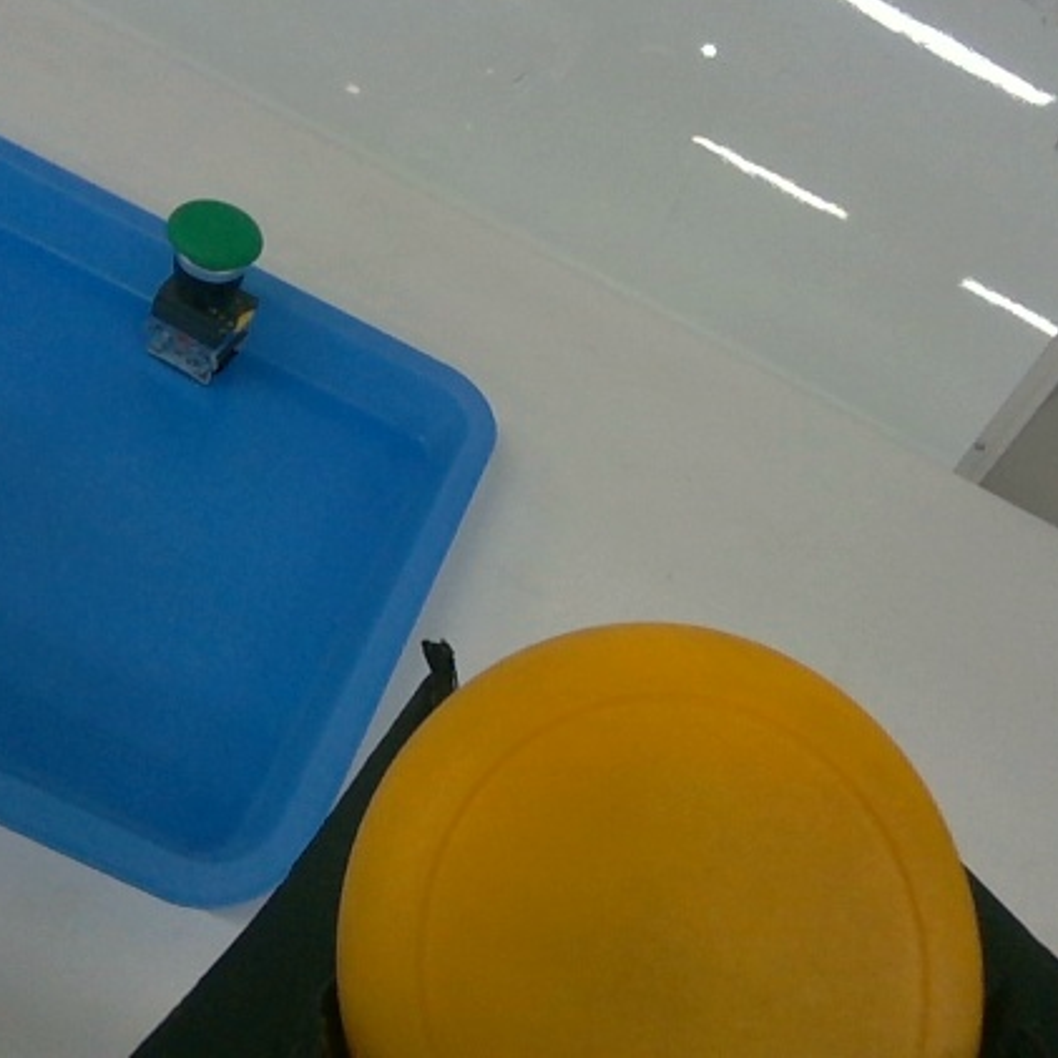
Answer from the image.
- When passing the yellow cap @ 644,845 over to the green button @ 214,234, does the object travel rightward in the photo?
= no
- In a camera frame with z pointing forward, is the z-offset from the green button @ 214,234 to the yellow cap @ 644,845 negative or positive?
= negative
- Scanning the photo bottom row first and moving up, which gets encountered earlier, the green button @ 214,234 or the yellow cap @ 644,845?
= the yellow cap
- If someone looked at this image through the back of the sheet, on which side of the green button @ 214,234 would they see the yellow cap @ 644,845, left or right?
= left
